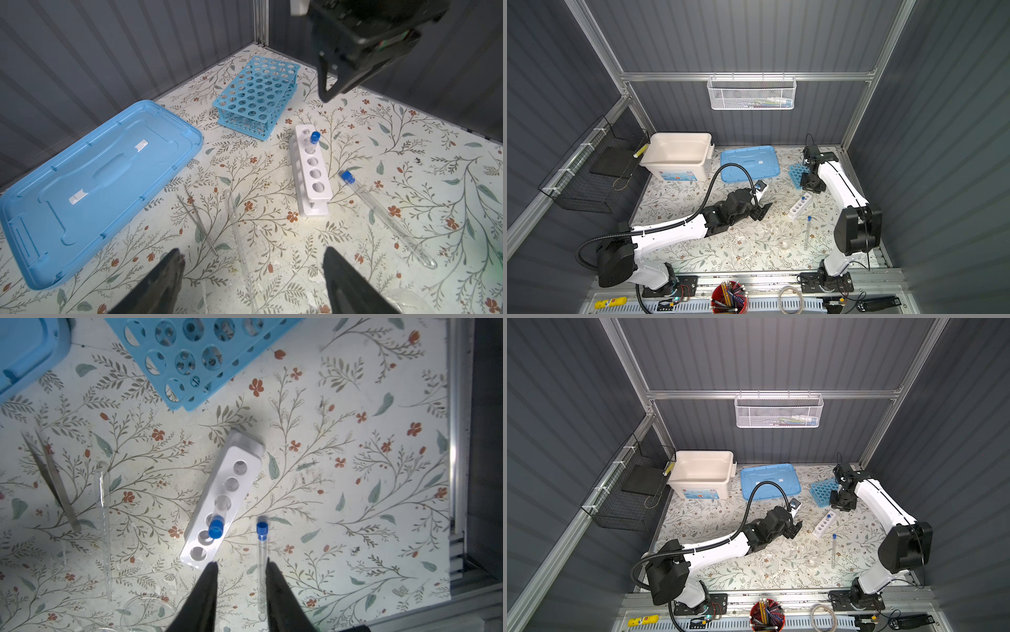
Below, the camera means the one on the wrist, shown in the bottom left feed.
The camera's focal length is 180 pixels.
From the tips of the fingers, how far forward along the approach axis is the small white rack @ (217, 505)?
8.7 centimetres
For alignment with the small white rack @ (217, 505), would you move the gripper left or right?
left
